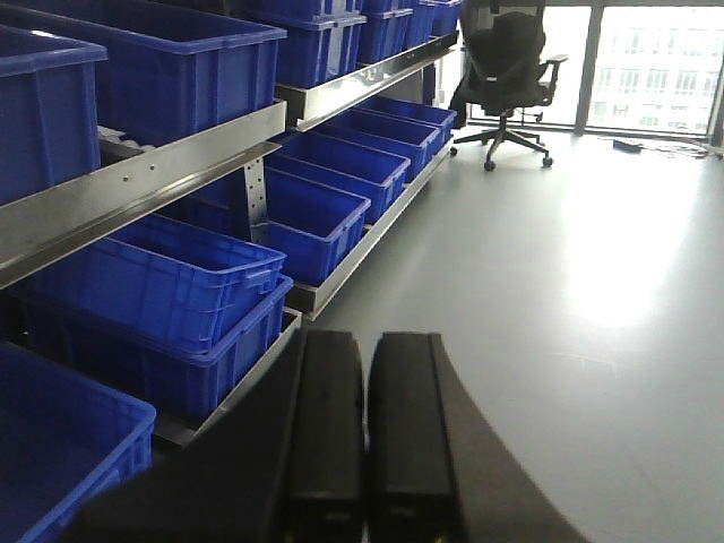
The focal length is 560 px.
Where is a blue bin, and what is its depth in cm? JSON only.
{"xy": [49, 119], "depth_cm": 66.5}
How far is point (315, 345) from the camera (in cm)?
11.0
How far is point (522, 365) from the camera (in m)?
1.578
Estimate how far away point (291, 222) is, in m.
1.821
